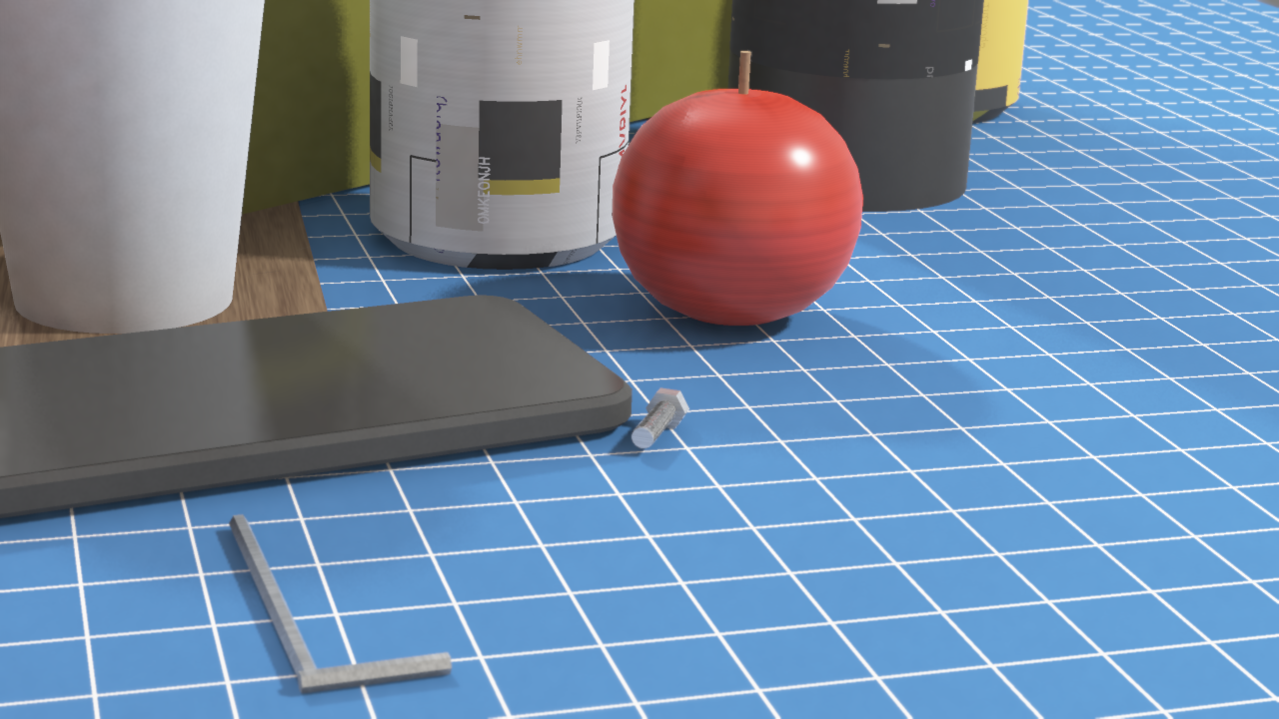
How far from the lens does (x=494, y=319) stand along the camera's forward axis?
50.9 centimetres

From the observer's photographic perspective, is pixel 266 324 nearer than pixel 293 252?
Yes

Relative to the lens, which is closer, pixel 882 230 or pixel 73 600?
pixel 73 600

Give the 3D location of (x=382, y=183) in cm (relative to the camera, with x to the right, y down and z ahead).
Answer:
(-6.9, -4.7, 58.2)

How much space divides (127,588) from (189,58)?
0.494 feet

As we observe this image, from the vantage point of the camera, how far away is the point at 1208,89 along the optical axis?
0.83 m

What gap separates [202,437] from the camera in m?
0.43

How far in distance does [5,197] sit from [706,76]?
31.6cm

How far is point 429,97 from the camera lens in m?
0.56

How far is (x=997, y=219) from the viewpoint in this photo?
64.6 centimetres

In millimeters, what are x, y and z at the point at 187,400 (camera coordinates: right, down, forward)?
(-93, 9, 451)

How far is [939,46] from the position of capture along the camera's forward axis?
2.095ft

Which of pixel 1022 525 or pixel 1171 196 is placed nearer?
pixel 1022 525

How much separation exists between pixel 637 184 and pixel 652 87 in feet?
0.75

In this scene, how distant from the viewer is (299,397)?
1.493ft

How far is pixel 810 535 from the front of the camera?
423 mm

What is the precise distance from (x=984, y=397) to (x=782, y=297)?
5.5 cm
